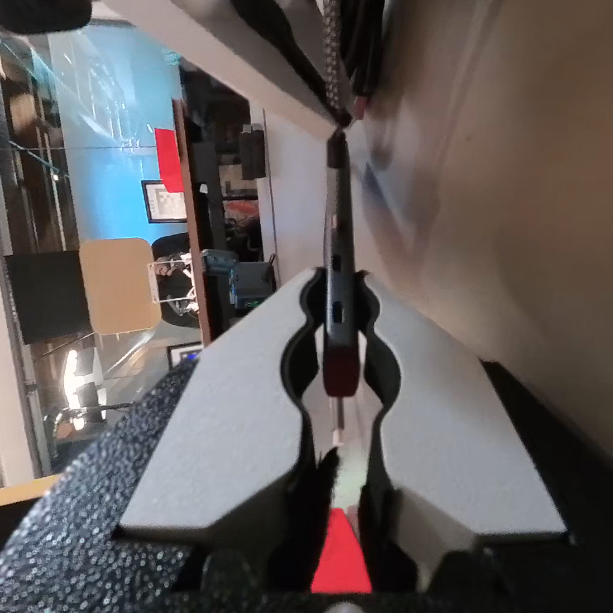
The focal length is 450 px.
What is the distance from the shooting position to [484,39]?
10.4 cm

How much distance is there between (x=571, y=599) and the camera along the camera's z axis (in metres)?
0.053

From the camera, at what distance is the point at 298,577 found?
210 mm

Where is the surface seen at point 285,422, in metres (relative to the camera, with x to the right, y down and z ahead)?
(-0.003, 0.021, 0.080)

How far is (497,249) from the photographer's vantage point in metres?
0.106

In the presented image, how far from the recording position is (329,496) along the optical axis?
31.3cm

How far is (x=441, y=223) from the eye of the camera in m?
0.133

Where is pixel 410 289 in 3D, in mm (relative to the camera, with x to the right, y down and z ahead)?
(39, -6, 161)

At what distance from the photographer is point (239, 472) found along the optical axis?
0.072 metres

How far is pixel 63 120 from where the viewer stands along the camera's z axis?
374.0cm

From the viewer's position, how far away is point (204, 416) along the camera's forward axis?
83mm
